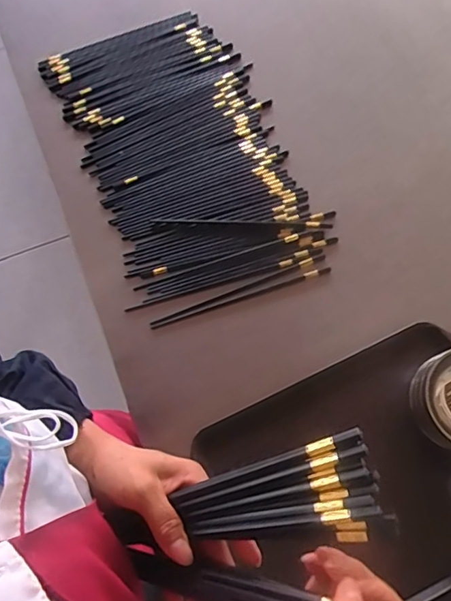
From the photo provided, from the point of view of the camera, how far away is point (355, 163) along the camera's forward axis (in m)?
0.755

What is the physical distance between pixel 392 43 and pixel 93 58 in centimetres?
50.0

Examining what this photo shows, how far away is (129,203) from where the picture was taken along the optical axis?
0.753m

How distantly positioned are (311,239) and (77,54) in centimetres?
49.4

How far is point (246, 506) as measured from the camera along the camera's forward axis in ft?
1.195

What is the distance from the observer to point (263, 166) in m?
0.764

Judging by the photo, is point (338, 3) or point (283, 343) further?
point (338, 3)

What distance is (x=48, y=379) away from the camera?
443mm

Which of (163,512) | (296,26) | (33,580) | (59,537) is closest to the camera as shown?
(33,580)

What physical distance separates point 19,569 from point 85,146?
0.655m

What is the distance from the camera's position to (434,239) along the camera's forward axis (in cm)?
72.5

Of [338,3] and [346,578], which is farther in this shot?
[338,3]

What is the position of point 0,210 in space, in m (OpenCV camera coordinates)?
(-0.733, -0.294, 1.629)

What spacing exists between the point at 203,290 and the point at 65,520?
0.434 m

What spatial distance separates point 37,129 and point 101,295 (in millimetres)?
317

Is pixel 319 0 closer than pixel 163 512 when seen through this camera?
No

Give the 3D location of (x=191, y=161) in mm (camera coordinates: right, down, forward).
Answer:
(-53, -214, 772)

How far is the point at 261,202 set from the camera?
2.440ft

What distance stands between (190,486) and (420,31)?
2.754ft

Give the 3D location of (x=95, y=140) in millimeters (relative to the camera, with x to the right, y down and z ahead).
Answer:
(-202, -249, 776)

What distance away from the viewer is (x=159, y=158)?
0.773 m

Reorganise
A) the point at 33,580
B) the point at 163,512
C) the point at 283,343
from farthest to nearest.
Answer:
the point at 283,343 → the point at 163,512 → the point at 33,580

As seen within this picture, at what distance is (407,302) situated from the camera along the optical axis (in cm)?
69.7
